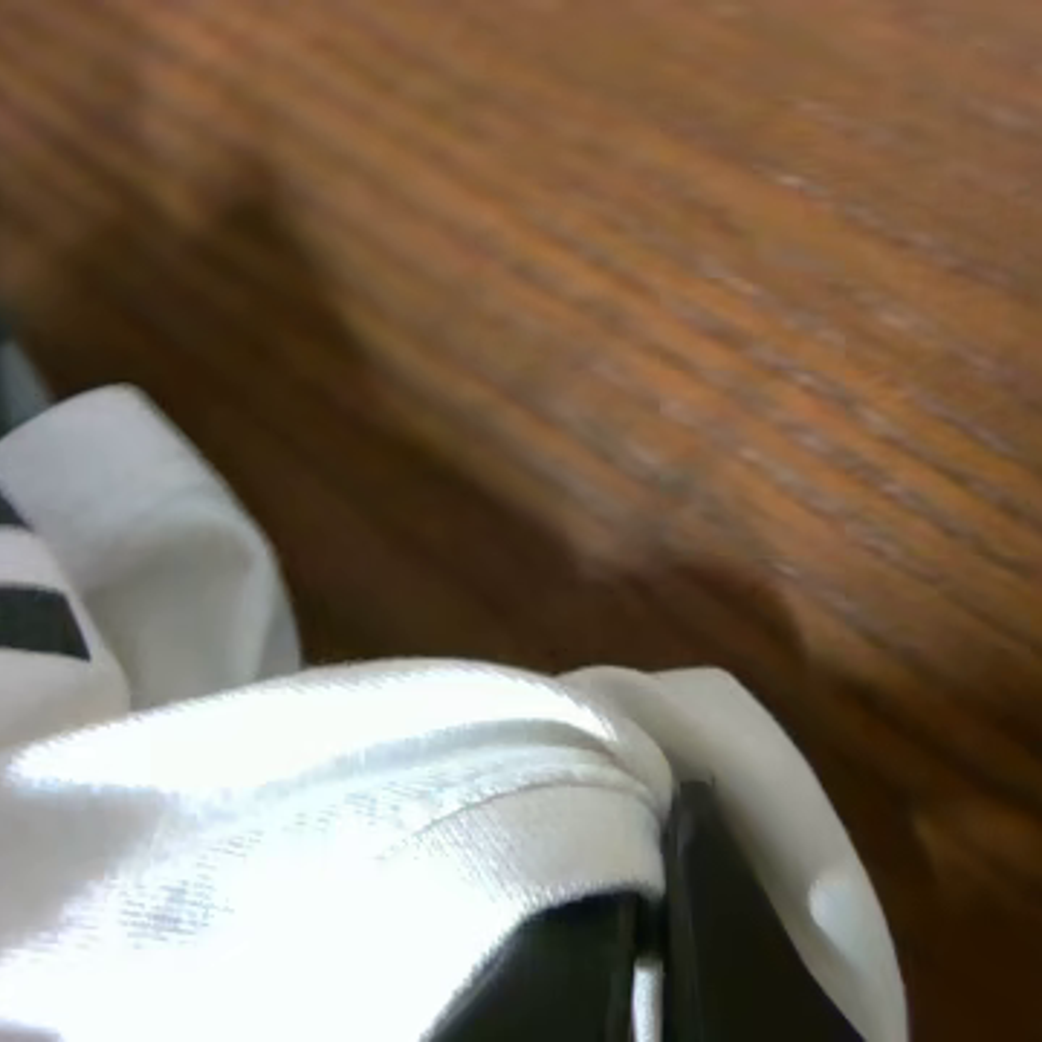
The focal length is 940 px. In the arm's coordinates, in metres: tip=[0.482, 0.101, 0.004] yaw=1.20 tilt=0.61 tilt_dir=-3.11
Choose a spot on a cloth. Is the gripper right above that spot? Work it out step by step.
Cloth: at (111, 829)
Where the gripper would land: (681, 834)
Offset right in the image ≈ -0.055 m
Offset up in the image ≈ 0.002 m
Image right, in the arm's axes = (cos(yaw), sin(yaw)) = (cos(1.20), sin(1.20)) = (0.362, 0.932)
Image up, in the arm's axes = (-sin(yaw), cos(yaw)) = (-0.932, 0.362)
Move = offset right · image right + offset up · image up = -0.055 · (0.362, 0.932) + 0.002 · (-0.932, 0.362) = (-0.022, -0.051) m
Goal = tip + move = (0.482, 0.101) + (-0.022, -0.051) = (0.460, 0.050) m
Distance to move = √((-0.022)² + (-0.051)²) = 0.056 m
Lined up (within 0.02 m)? 0.056 ≥ 0.02, so no
